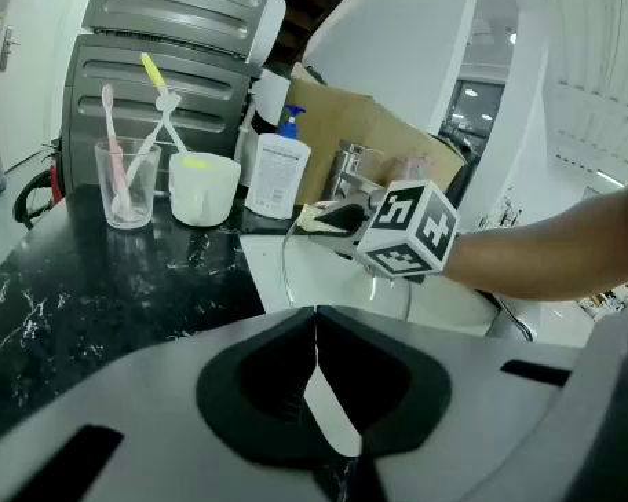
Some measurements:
Tell me the distance from the viewpoint to the point at (x=318, y=55). [cm]
Answer: 144.6
Tell me the distance from the viewpoint to the point at (x=156, y=288). [cm]
Answer: 17.4
Tell me the distance from the viewpoint to the point at (x=154, y=290). [cm]
Answer: 17.0
Tell me the distance from the viewpoint to the point at (x=467, y=84). [cm]
Answer: 347.4
Tell me the distance from the viewpoint to the point at (x=444, y=307). [cm]
Answer: 35.1
Tell me the distance from the viewpoint to the point at (x=252, y=105). [cm]
Answer: 55.3
